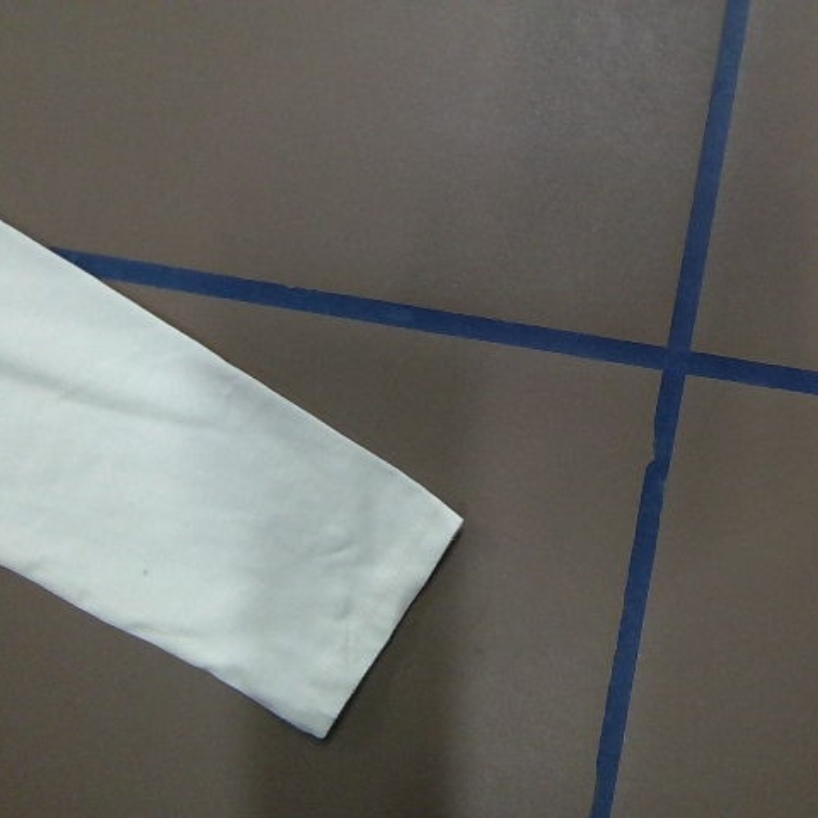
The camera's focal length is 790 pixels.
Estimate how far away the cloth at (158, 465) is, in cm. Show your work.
Real size ≈ 12.6 cm
Edge pixels: (73, 602), (223, 362)
Size in pixels = sqrt((223 - 73)^2 + (602 - 362)^2) = 283 px
Depth = focal length * real size / size in pixels = 790 * 12.6 / 283 = 35.2 cm
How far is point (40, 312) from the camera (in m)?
0.34
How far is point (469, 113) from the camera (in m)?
0.34
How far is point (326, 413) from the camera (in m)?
0.34
